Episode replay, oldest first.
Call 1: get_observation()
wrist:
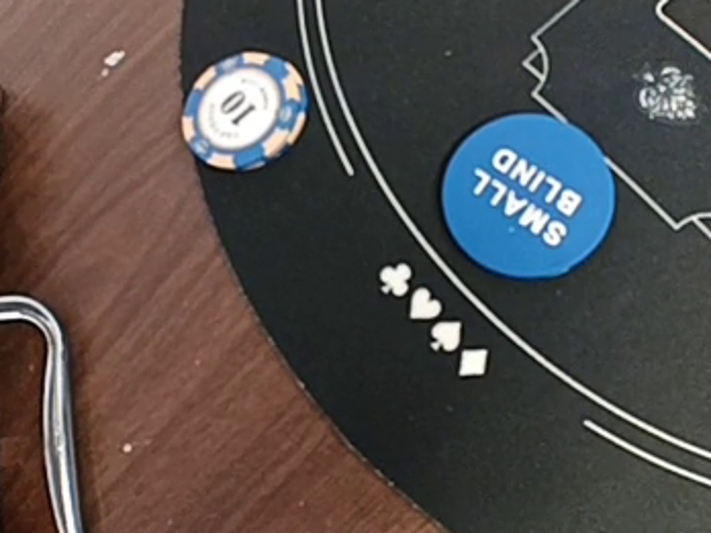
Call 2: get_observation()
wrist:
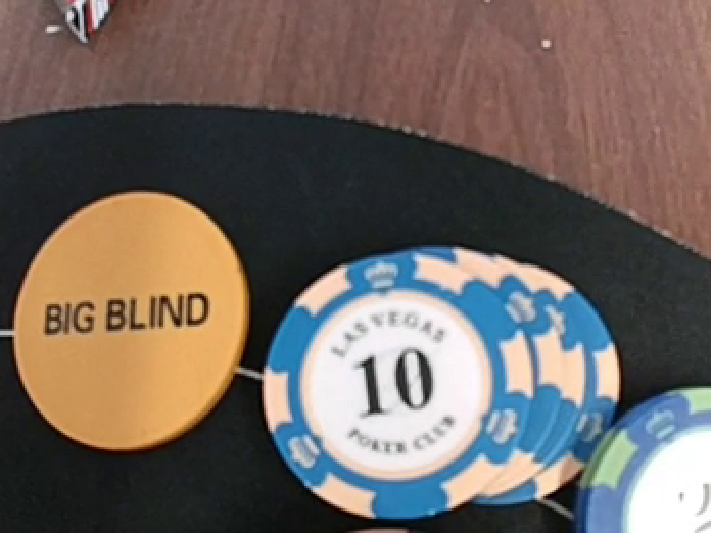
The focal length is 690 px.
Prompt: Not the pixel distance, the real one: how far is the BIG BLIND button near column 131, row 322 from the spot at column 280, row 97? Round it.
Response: 5 cm.

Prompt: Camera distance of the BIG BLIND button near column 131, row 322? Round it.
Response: 12 cm.

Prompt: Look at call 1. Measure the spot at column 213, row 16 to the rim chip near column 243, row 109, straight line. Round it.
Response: 5 cm.

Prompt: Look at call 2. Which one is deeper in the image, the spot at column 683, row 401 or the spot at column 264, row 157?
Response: The spot at column 264, row 157.

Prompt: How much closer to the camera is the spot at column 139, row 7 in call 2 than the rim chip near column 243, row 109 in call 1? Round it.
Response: 6 cm.

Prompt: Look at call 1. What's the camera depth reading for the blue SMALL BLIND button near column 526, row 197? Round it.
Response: 19 cm.

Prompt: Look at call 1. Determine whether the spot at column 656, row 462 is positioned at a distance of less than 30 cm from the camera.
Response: Yes.

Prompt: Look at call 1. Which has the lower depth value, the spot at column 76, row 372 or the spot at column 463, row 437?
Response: The spot at column 463, row 437.

